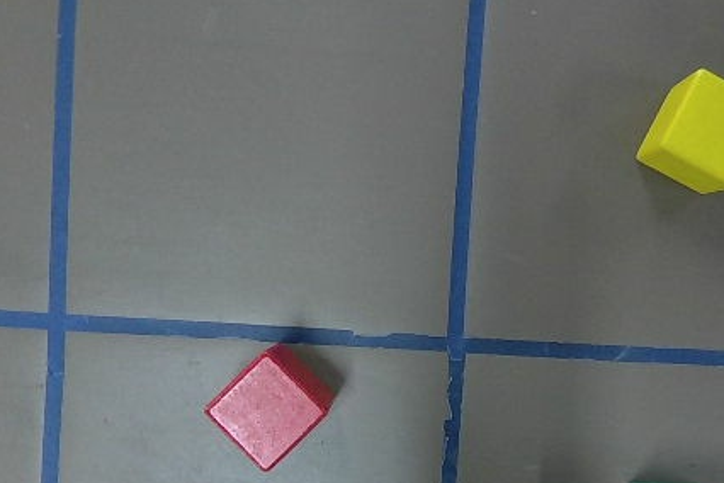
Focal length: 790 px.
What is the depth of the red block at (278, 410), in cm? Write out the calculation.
Actual size ≈ 5.0 cm
Edge pixels: (240, 372), (305, 437)
Size in pixels = sqrt((305 - 240)^2 + (437 - 372)^2) = 92 px
Depth = focal length * actual size / size in pixels = 790 * 5.0 / 92 = 42.9 cm
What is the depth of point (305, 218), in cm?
47.5
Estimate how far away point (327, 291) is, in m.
0.478
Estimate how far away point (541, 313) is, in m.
0.485
